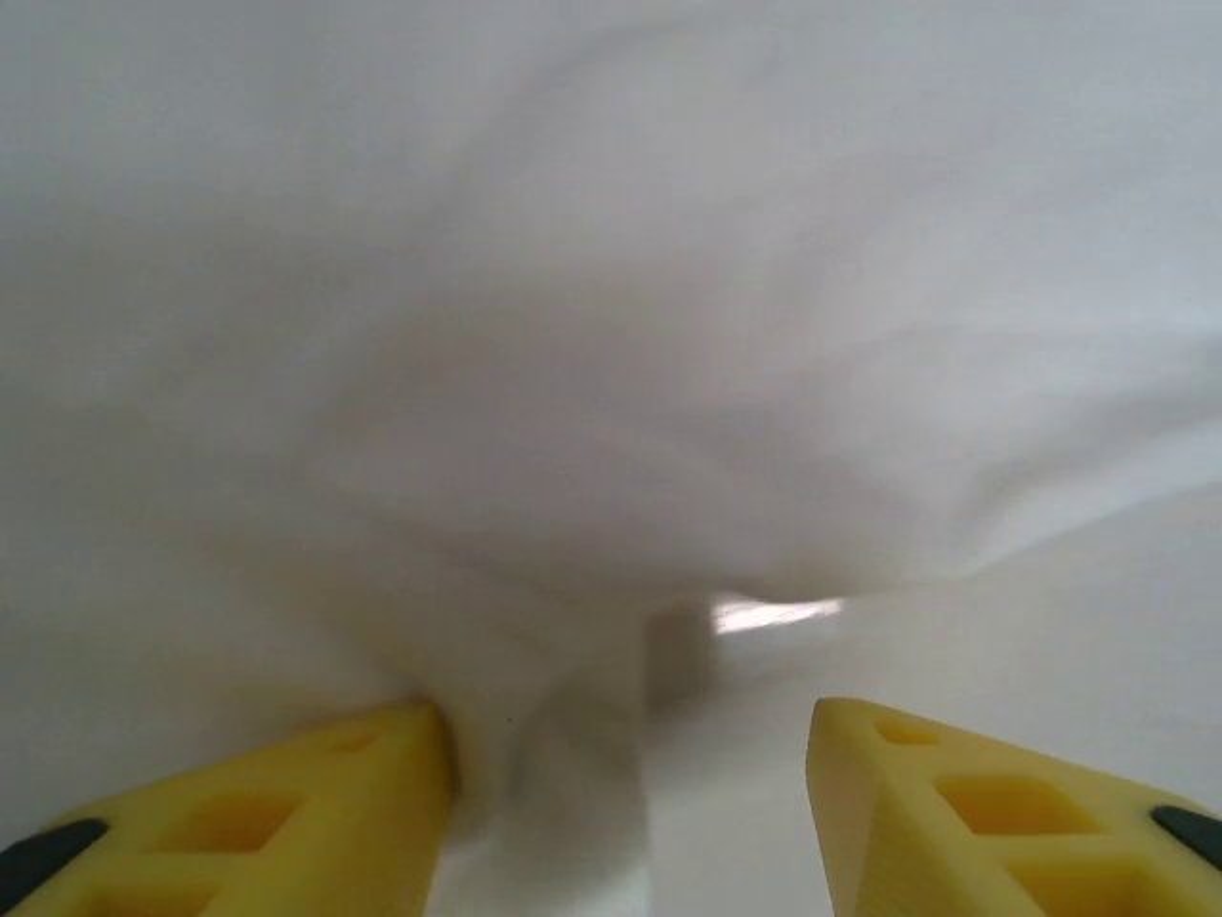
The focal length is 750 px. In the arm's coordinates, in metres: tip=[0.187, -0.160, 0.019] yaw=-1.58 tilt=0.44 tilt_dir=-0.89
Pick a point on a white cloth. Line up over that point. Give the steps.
White cloth: at (548, 316)
Spot straight below the gripper: (612, 719)
Offset right in the picture ≈ -0.007 m
Offset up in the picture ≈ 0.052 m
Picture right, in the arm's axes = (cos(yaw), sin(yaw)) = (cos(-1.58), sin(-1.58)) = (-0.009, -1.000)
Picture up, in the arm's axes = (-sin(yaw), cos(yaw)) = (1.000, -0.009)
Move = offset right × picture right + offset up × picture up = -0.007 × (-0.009, -1.000) + 0.052 × (1.000, -0.009) = (0.052, 0.007) m
New position = tip + move = (0.187, -0.160) + (0.052, 0.007) = (0.239, -0.153) m
Length of the move = √(0.052² + 0.007²) = 0.052 m
Lined up before the move (within 0.02 m)? 0.052 ≥ 0.02, so no
